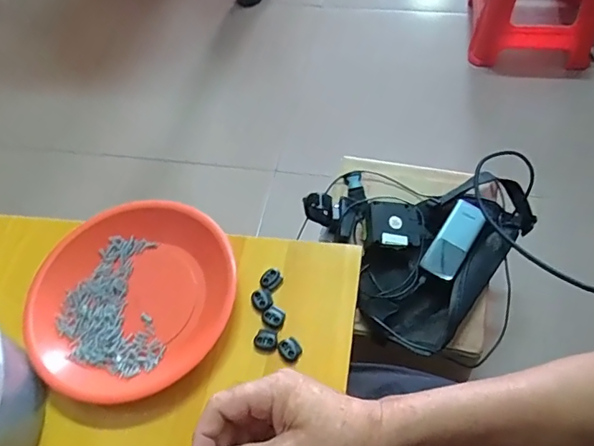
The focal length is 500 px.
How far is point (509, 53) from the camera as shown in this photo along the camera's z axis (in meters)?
1.375

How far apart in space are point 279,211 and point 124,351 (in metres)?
0.845

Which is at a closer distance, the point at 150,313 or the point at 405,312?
the point at 150,313

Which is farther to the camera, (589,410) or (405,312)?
(405,312)

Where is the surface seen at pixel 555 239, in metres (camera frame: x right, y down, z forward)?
(0.697, 0.046, 1.293)

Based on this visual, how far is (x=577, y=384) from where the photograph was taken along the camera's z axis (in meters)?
0.341

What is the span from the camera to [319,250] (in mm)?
501

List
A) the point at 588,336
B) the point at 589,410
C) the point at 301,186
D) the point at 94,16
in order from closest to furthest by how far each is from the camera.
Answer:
1. the point at 589,410
2. the point at 588,336
3. the point at 301,186
4. the point at 94,16

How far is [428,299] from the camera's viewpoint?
72.8cm

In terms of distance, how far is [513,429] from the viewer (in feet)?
1.121

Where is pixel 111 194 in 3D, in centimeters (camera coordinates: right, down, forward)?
(-48.7, -7.5, 135.7)

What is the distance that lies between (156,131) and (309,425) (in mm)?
1992

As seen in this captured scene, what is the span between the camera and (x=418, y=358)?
0.700 metres

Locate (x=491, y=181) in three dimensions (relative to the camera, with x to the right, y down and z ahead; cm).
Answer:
(32.3, -6.8, 80.2)

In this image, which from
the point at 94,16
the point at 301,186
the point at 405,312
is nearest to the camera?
the point at 405,312

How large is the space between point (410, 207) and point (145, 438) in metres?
0.517

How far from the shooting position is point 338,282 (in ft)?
1.592

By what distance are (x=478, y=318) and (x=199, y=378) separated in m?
0.458

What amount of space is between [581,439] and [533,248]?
3.561ft

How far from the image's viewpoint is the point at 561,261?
1.307 meters

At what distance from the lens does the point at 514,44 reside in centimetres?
133.5

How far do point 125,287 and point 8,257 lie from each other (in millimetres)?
151

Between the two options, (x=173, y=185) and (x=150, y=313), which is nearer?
(x=150, y=313)
